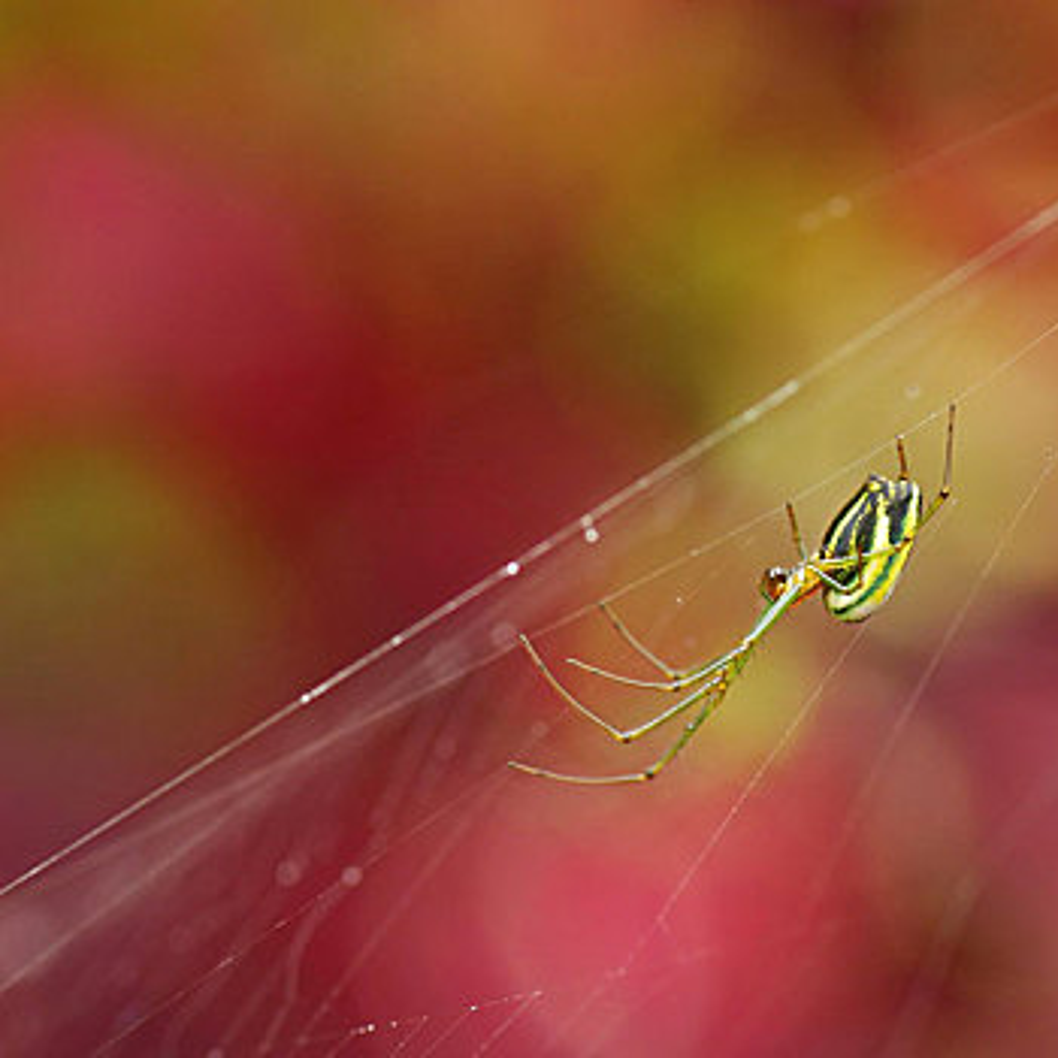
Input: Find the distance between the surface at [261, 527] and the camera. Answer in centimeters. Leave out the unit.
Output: 11.3
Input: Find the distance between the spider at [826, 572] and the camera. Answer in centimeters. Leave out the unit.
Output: 10.9
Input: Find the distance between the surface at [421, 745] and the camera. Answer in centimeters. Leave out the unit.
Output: 11.3
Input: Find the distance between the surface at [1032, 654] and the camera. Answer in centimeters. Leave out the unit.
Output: 11.9
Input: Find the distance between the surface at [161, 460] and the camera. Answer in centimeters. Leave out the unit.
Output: 11.2
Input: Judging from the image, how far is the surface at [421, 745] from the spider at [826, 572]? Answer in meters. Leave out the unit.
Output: 0.020
